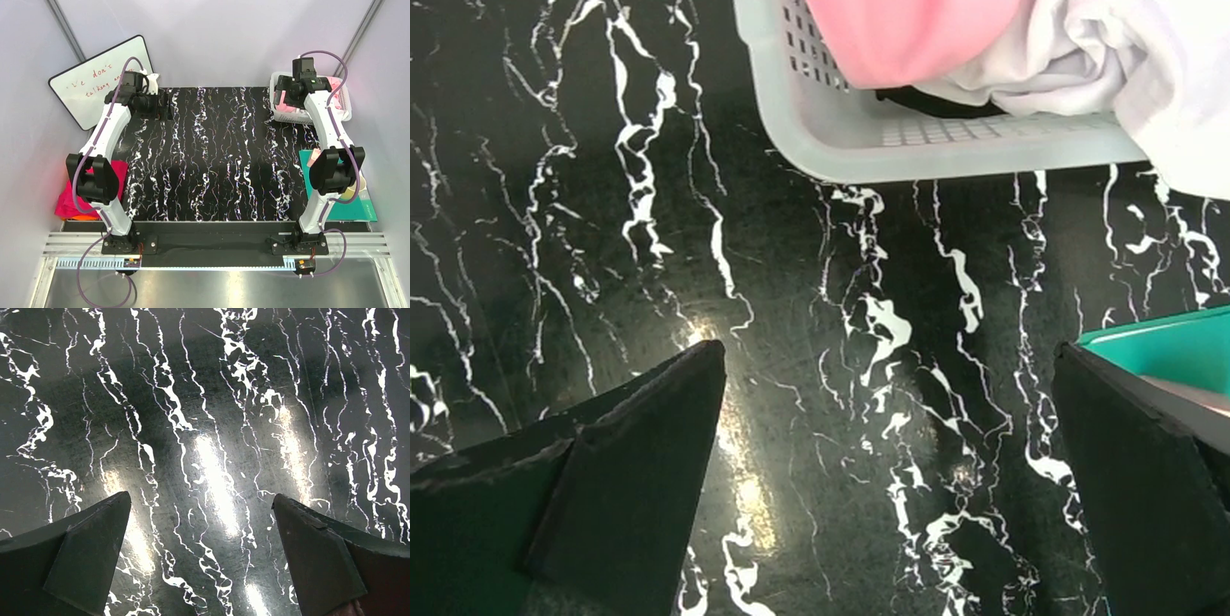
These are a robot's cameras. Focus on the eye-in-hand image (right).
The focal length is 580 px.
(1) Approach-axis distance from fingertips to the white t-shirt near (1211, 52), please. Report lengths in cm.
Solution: 13.7 cm
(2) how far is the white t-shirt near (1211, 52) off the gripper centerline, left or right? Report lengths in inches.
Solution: 5.2 in right
